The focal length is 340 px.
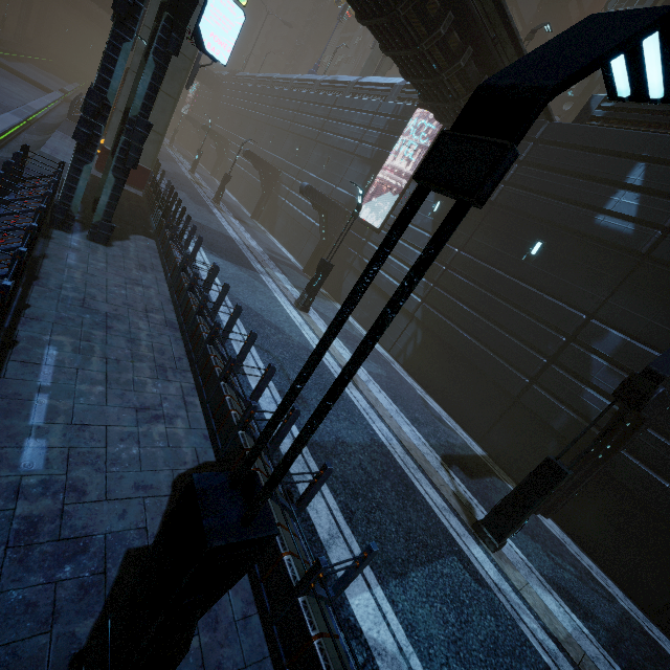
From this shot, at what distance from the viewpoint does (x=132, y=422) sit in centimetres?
526

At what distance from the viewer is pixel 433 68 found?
11.9m

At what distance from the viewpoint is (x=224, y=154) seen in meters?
42.8

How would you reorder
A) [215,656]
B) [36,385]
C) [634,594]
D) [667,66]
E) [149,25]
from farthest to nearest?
1. [149,25]
2. [634,594]
3. [36,385]
4. [215,656]
5. [667,66]

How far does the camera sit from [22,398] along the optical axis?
4617 mm

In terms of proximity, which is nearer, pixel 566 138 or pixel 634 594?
pixel 634 594

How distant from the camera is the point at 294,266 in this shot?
2298cm

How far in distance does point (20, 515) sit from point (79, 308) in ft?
15.0

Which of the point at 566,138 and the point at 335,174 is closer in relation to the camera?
the point at 566,138

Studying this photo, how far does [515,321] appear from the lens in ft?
42.0

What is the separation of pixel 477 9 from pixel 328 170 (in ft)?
50.7

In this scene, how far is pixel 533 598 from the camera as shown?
693cm

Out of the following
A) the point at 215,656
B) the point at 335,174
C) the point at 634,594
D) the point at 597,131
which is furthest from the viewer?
the point at 335,174

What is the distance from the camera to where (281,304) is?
14.4 metres

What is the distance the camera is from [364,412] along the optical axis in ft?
32.6

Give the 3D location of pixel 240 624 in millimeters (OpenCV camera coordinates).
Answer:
(-1068, 3264, 3777)

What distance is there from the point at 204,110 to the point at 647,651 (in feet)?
242

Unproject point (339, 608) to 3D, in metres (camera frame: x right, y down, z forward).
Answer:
(0.06, 3.72, 4.55)

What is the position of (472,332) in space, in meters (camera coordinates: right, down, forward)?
(5.73, -0.11, 13.95)

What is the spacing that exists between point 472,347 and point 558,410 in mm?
3770

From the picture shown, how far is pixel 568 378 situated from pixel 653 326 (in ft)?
8.92

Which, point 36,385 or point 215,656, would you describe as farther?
point 36,385

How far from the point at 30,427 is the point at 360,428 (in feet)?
22.0
